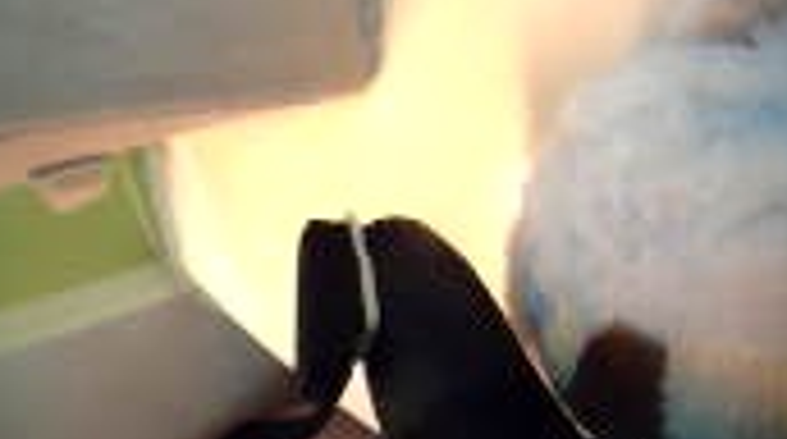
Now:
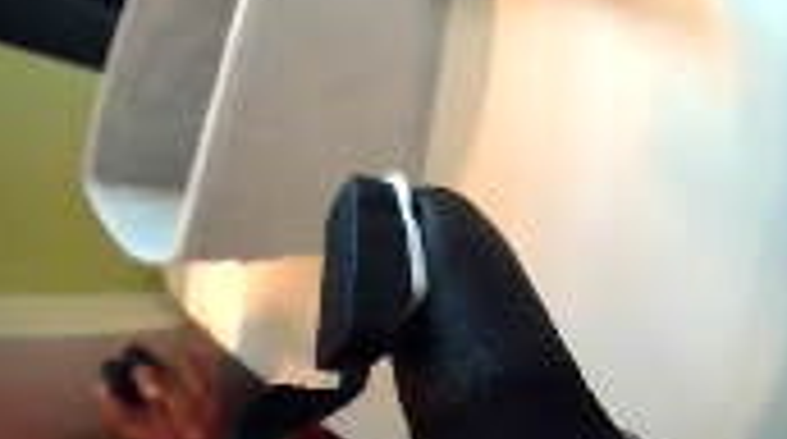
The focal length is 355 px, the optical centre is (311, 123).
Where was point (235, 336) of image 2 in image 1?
[242, 302]
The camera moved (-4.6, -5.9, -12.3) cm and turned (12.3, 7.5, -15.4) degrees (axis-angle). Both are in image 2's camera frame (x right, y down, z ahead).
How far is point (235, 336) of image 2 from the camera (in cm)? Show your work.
Same point in image 1: (242, 302)
Lens distortion: too large to triangulate
Depth by eye ≈ 33.1 cm
